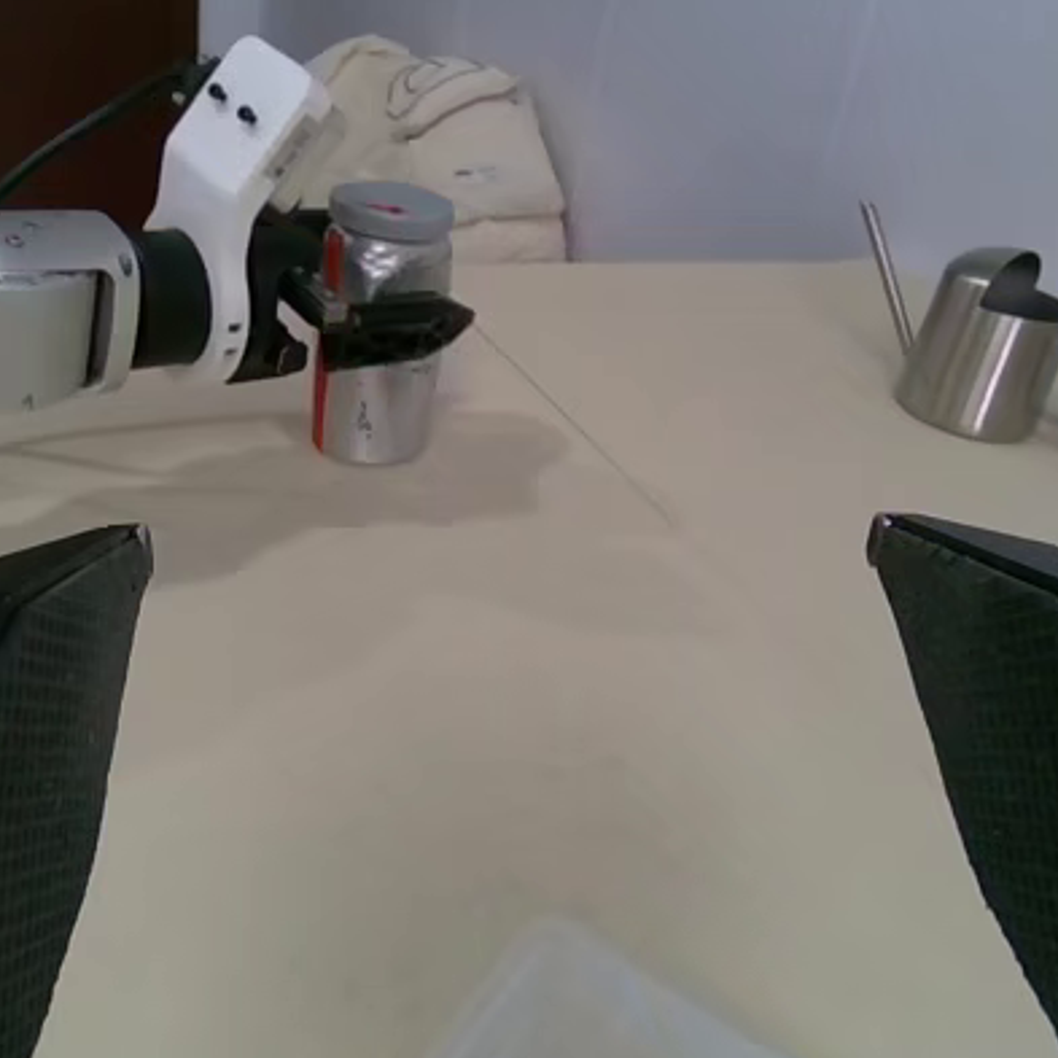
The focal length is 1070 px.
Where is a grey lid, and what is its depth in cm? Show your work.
Pixel: (378, 208)
Endpoints: (329, 201), (454, 219)
Size in pixels = sqrt((454 - 329)^2 + (219 - 201)^2) = 126 px
True size ≈ 4.8 cm
Distance = focal length * true size / size in pixels = 1070 * 4.8 / 126 = 40.8 cm
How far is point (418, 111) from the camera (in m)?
1.22
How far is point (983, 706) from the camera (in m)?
0.08
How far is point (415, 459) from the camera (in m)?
0.46
